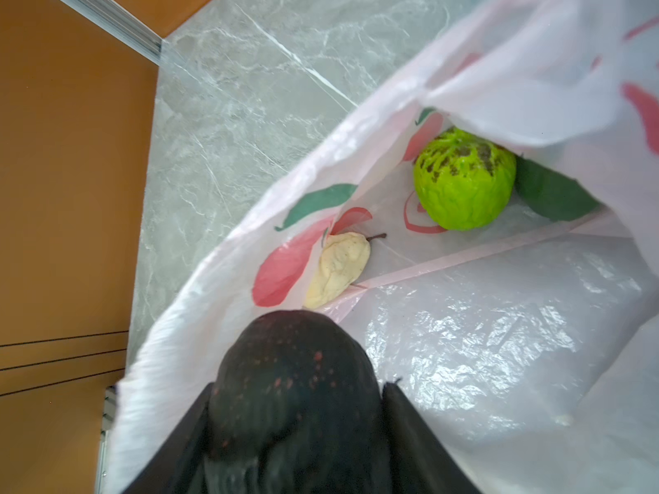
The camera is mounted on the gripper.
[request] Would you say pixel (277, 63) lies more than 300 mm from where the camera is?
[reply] yes
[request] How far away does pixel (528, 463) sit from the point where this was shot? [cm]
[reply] Pixel (528, 463) sits about 22.1 cm away.
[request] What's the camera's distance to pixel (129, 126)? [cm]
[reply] Close to 57.1 cm.
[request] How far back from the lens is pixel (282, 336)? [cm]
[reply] Approximately 7.7 cm.
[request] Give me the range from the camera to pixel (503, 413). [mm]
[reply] Close to 231 mm.
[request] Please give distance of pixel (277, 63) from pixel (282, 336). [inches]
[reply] About 16.9 in.
